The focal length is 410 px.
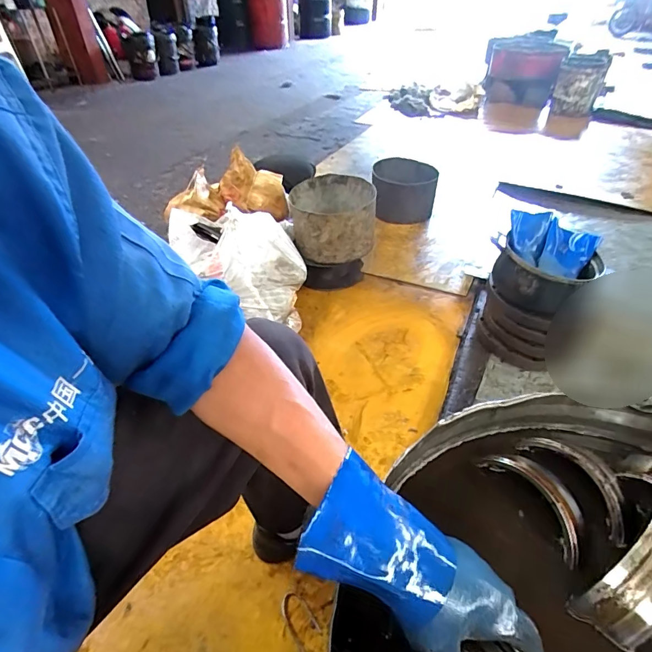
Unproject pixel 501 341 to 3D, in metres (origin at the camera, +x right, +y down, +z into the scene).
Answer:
(0.468, 0.042, 1.091)

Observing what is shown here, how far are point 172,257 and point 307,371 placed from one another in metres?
0.204

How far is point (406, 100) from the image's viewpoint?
2.583 m

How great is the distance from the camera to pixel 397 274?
148.6 centimetres

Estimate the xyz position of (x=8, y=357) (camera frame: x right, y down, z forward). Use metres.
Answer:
(-0.178, 0.017, 0.229)

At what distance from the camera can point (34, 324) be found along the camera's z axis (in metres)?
0.242

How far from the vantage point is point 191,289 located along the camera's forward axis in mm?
354

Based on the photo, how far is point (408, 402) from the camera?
106.5cm

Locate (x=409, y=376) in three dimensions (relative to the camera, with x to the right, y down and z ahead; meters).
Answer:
(0.226, 0.138, 1.109)

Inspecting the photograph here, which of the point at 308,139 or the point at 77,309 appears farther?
the point at 308,139

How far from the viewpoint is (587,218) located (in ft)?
5.294

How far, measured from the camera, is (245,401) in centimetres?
35.9

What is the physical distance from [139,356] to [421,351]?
94.4 cm

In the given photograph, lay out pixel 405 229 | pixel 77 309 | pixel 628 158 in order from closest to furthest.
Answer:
pixel 77 309
pixel 405 229
pixel 628 158

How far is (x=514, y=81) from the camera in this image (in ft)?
7.845

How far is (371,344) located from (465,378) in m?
0.278

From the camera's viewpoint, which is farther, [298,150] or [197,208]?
[298,150]

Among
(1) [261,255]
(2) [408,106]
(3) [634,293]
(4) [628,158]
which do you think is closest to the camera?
(1) [261,255]

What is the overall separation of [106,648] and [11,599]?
0.634 metres

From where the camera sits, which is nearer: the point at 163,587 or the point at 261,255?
the point at 163,587

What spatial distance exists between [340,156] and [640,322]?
5.391ft

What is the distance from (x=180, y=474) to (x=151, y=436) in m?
0.052

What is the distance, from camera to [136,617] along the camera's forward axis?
70.7cm
